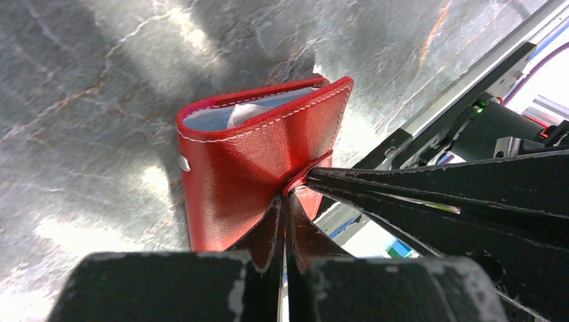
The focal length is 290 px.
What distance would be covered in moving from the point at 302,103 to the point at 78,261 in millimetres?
106

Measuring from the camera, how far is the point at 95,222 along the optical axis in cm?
10.6

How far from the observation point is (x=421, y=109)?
24.0cm

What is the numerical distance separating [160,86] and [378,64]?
0.112 m

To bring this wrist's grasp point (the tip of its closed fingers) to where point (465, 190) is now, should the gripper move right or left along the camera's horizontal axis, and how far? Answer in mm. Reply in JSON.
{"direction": "right", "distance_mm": 60}

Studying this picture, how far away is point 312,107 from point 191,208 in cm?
6.3

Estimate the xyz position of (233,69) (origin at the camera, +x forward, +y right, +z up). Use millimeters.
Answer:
(101, -19, 32)

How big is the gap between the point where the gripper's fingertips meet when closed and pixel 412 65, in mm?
115

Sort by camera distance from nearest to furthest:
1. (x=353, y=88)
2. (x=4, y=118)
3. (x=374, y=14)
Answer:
(x=4, y=118)
(x=374, y=14)
(x=353, y=88)

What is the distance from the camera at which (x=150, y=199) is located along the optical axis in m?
0.115

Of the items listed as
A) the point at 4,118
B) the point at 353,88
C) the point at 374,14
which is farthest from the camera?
the point at 353,88

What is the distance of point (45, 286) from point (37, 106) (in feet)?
0.255

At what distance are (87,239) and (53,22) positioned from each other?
0.078 meters

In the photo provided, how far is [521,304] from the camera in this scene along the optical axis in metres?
0.078

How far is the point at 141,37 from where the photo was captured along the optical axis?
7.7 centimetres

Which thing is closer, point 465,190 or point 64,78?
point 64,78

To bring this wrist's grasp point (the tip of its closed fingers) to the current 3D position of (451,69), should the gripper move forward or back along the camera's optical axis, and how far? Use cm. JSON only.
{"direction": "forward", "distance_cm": 7.1}

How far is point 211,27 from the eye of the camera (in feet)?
0.283

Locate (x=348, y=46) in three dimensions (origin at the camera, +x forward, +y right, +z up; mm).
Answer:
(130, 27, 52)

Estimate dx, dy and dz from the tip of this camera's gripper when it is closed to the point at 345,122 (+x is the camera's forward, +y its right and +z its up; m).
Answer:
(0.022, 0.035, 0.042)

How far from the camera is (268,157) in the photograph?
113mm

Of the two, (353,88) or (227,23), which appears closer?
(227,23)

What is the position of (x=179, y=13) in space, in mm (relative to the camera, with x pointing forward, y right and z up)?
(78, -30, 41)

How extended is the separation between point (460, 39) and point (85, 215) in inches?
9.26

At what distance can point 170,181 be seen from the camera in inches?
4.55

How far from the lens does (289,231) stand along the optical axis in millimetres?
94

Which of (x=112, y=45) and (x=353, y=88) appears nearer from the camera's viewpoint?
(x=112, y=45)
